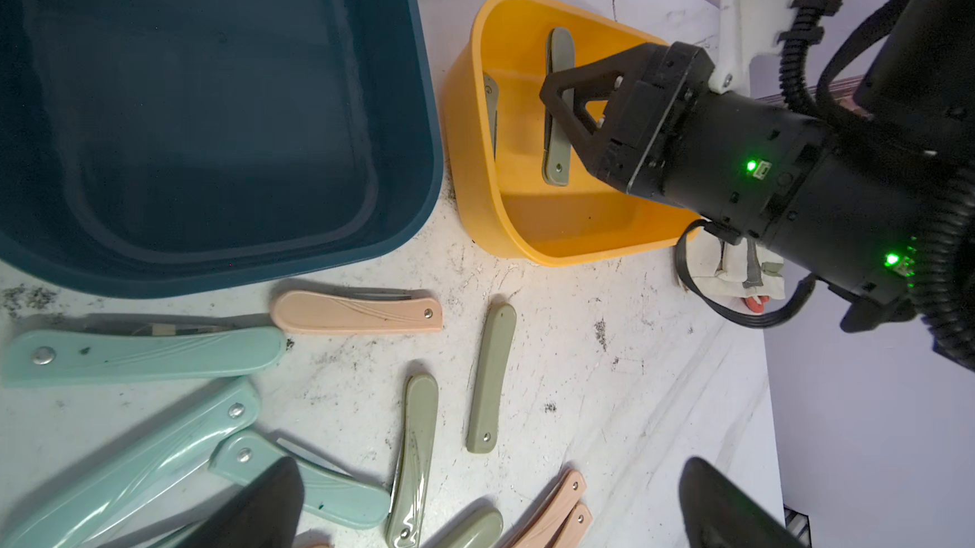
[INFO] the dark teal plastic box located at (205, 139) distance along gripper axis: 13.5 cm.
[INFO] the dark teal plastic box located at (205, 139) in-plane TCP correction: Left 14.7 cm; up 5.6 cm.
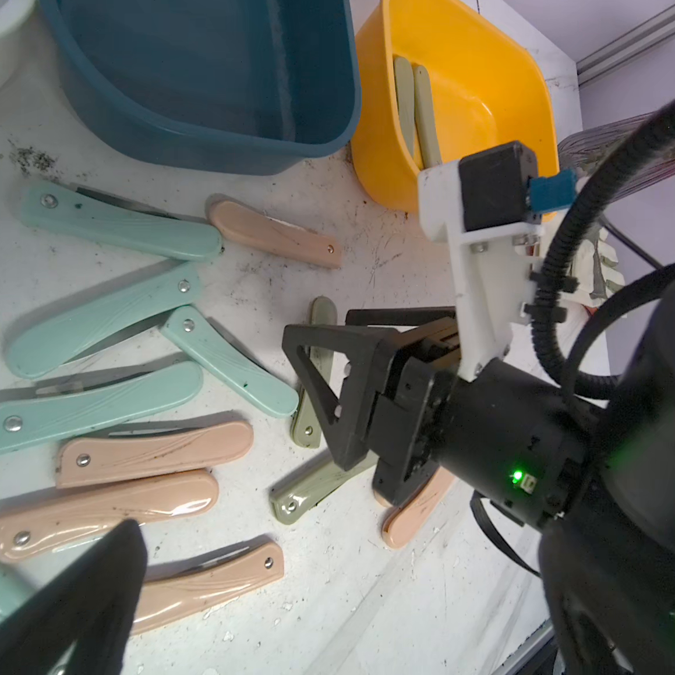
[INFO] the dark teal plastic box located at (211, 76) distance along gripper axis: 23.2 cm.
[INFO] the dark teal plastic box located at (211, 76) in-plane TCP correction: Left 8.8 cm; up 10.6 cm.
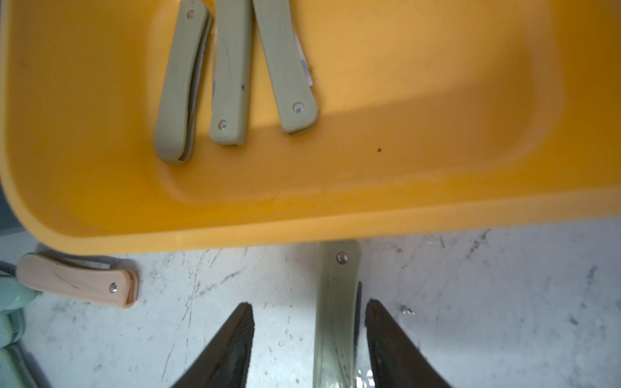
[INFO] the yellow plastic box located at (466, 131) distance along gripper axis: 4.8 cm.
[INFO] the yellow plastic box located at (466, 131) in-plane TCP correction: Right 7.9 cm; up 6.4 cm.
